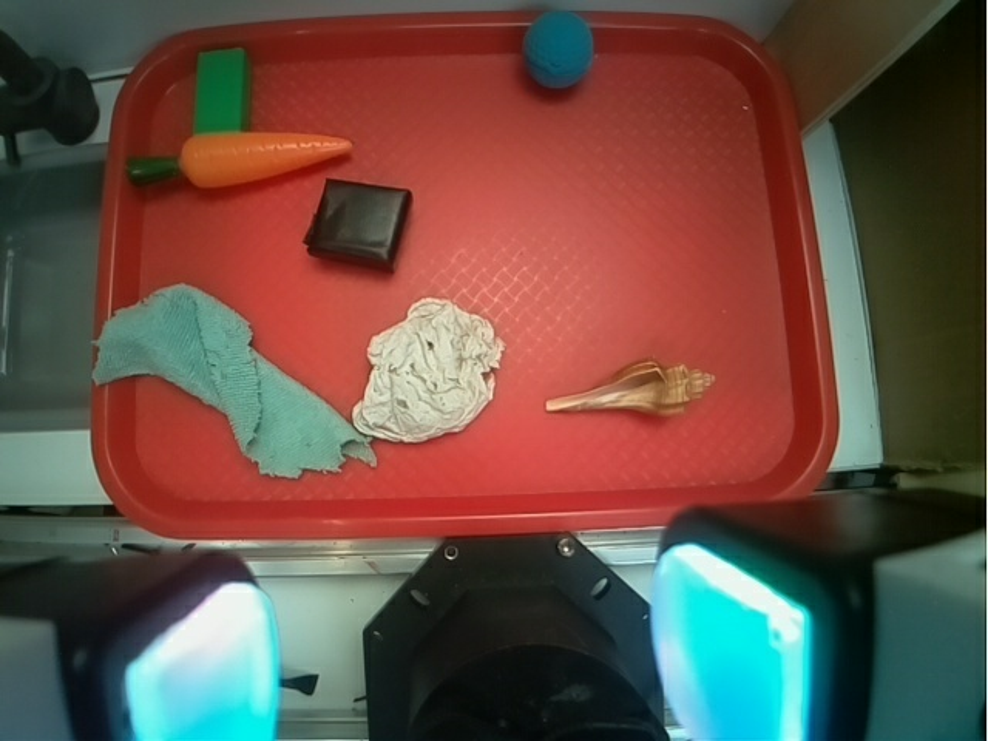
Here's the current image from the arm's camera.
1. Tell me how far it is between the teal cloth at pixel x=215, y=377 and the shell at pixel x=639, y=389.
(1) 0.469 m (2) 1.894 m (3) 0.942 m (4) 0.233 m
(4)
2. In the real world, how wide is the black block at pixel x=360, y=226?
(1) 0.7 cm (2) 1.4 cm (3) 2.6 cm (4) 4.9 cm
(4)
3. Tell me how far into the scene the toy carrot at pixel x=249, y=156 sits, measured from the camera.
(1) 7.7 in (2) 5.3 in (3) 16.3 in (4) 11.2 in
(4)
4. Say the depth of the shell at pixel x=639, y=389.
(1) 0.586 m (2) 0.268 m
(2)
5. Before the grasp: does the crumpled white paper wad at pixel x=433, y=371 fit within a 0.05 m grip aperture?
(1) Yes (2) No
(2)
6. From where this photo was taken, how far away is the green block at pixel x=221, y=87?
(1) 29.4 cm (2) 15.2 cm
(1)
